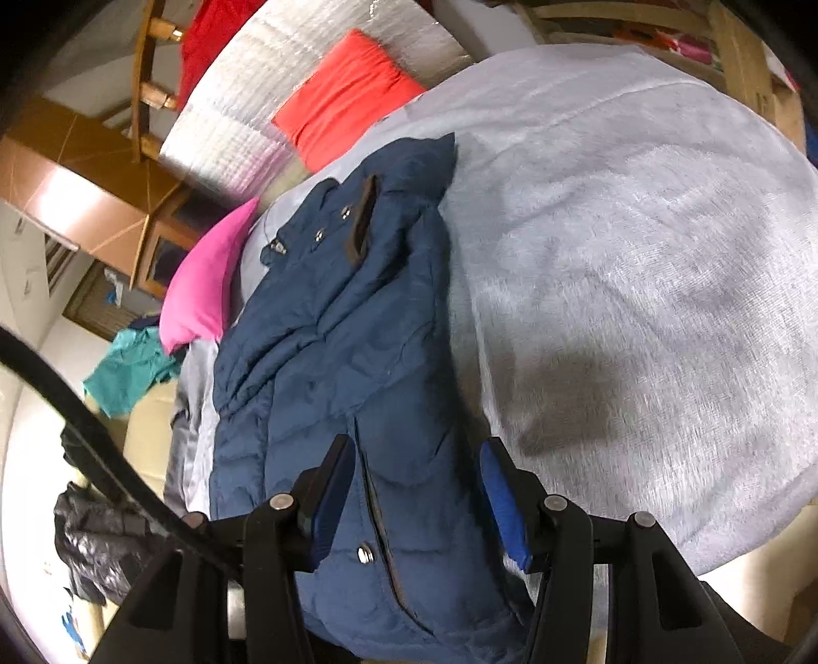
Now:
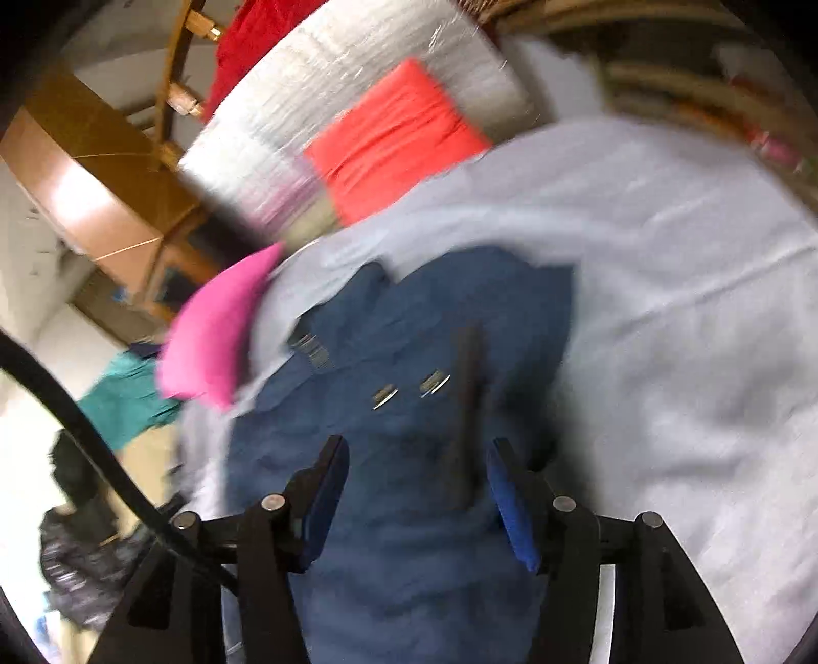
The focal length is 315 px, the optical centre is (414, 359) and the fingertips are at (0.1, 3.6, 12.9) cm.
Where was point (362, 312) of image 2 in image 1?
[316, 211]
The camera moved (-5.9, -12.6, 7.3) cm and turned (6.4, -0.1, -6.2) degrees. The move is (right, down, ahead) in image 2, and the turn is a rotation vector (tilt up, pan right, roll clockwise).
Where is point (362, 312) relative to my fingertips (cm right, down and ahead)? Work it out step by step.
Match in image 1: (316, 211)
Lens distortion: too large to triangulate
Estimated depth ≈ 34.6 cm
Right of the camera = (x - centre x) * depth / focal length = (362 - 414) * 34.6 / 315 = -5.7 cm
Down from the camera = (y - centre y) * depth / focal length = (312 - 359) * 34.6 / 315 = -5.2 cm
Offset = (right, down, depth) - fingertips = (-5.7, -5.2, 34.6) - (0.1, 3.6, 12.9) = (-5.8, -8.8, 21.7) cm
Between the fingers? no
